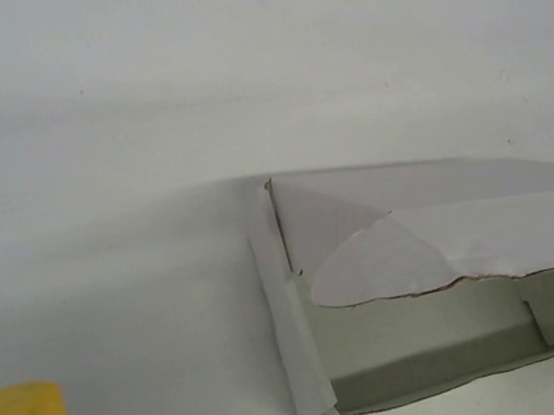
(1) Give me the direct distance from the point at (79, 386) to the point at (373, 341).
(A) 132 millimeters
(B) 270 millimeters
(C) 554 millimeters
Solution: A
(2) The point at (60, 403) vs the point at (406, 68): is the first one farther from the camera?
(A) No
(B) Yes
Solution: A
(3) does the camera sit more than 600 millimeters from the point at (502, 50)
(A) No
(B) Yes
Solution: A
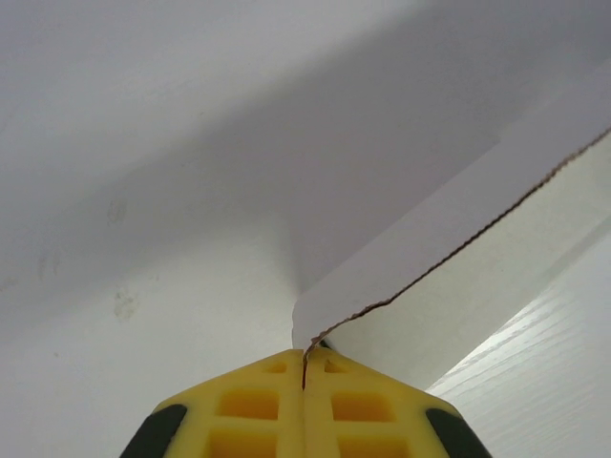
(4) Give me the direct distance from the point at (223, 176) to the point at (546, 87).
(A) 200 millimeters
(B) 132 millimeters
(C) 88 millimeters
Solution: A
(5) The point at (77, 185) vs the point at (292, 366): is the first one farther from the camera?
(A) No
(B) Yes
Solution: B
(6) does the camera sit more than 88 millimeters from the point at (410, 403)
(A) No
(B) Yes
Solution: A
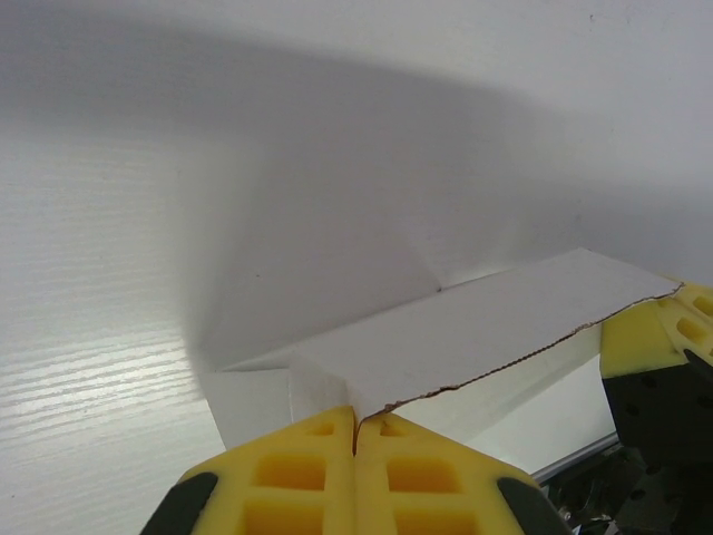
(7) Give me the direct distance from the point at (100, 143) to the point at (41, 28).
(A) 27 millimeters
(B) 39 millimeters
Solution: B
(8) The point at (523, 158) vs the point at (100, 143): is the first one farther from the camera?
(A) No
(B) Yes
Solution: B
(9) does the camera sit more than 300 millimeters from the point at (41, 28)
(A) No
(B) Yes
Solution: A
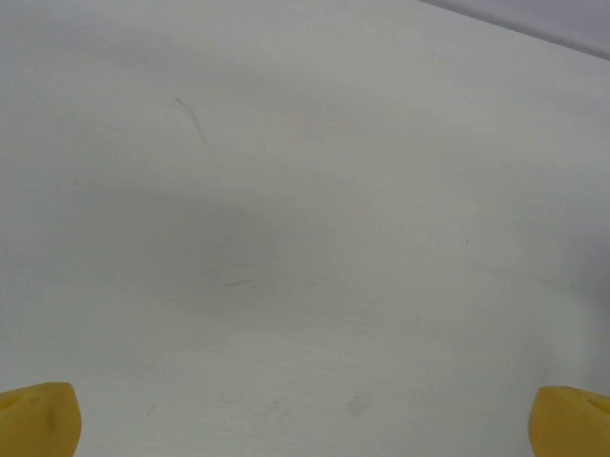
(10) Give me the direct distance from the point at (608, 456) to the point at (314, 241).
(A) 41 millimeters
(B) 234 millimeters
(C) 131 millimeters
(D) 73 millimeters
Solution: B
(11) The point at (365, 135) vs the point at (314, 241): is the first one farther from the camera?
(A) Yes
(B) No
Solution: A
(12) does the camera sit more than 400 millimeters from the point at (331, 228)
(A) No
(B) Yes
Solution: A
